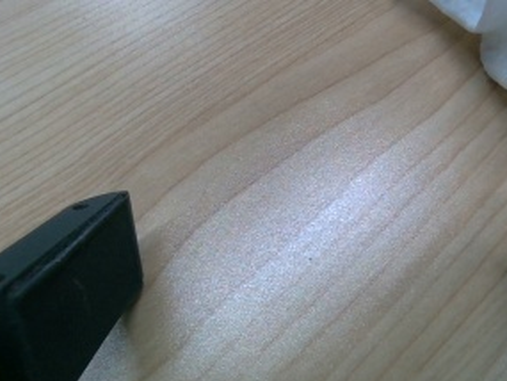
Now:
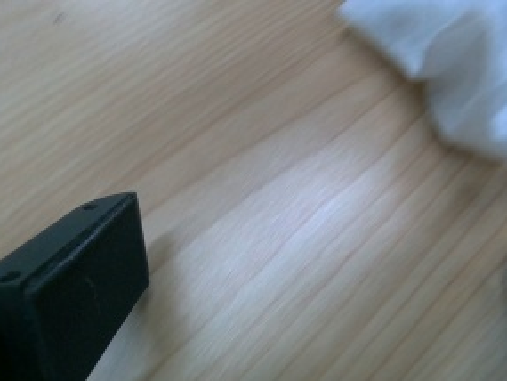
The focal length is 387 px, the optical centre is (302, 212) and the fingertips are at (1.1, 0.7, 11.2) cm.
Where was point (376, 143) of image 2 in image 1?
[431, 98]
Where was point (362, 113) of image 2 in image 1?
[419, 67]
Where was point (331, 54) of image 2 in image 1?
[385, 16]
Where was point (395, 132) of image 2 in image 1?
[450, 88]
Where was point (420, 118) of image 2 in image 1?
[474, 75]
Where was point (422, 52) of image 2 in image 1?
[482, 5]
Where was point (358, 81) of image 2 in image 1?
[414, 40]
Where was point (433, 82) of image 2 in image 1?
[491, 36]
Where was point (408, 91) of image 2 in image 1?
[462, 50]
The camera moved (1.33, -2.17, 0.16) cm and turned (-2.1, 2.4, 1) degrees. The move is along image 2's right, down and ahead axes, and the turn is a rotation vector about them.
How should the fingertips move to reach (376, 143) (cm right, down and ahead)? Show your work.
Match in image 1: (431, 98)
Lens distortion: small
Corrected for the turn = (431, 98) rotated by (2.1, -2.4, -1) degrees = (412, 82)
Shift in y = 82 - 143 = -61 px
Pixels from centre = 82 - 212 = -130 px
Depth = (focal length × move down - pixels from centre × move ahead) / shift = (387 × (-2.17) - (-130) × 0.16) / (-61) = (-839.79 - (-20.8)) / (-61) = -818.99 / (-61) = 13.4 cm
Right of the camera = (x - centre x) × depth / focal length = (376 - 302) × 13.4 / 387 = 2.6 cm
Down from the camera = (y - centre y) × depth / focal length = (143 - 212) × 13.4 / 387 = -2.4 cm
From the fingertips = (right, down, depth) - fingertips = (2.6, -2.4, 13.4) - (1.1, 0.7, 11.2) = (1.5, -3.1, 2.2) cm
Between the fingers? no
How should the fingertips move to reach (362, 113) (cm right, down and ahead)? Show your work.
Match in image 1: (419, 67)
Lens distortion: small
Corrected for the turn = (419, 67) rotated by (2.1, -2.4, -1) degrees = (400, 50)
Shift in y = 50 - 113 = -63 px
Pixels from centre = 50 - 212 = -162 px
Depth = (focal length × move down - pixels from centre × move ahead) / shift = (387 × (-2.17) - (-162) × 0.16) / (-63) = (-839.79 - (-25.92)) / (-63) = -813.87 / (-63) = 12.9 cm
Right of the camera = (x - centre x) × depth / focal length = (362 - 302) × 12.9 / 387 = 2.0 cm
Down from the camera = (y - centre y) × depth / focal length = (113 - 212) × 12.9 / 387 = -3.3 cm
From the fingertips = (right, down, depth) - fingertips = (2.0, -3.3, 12.9) - (1.1, 0.7, 11.2) = (0.9, -4.0, 1.7) cm
Between the fingers? no
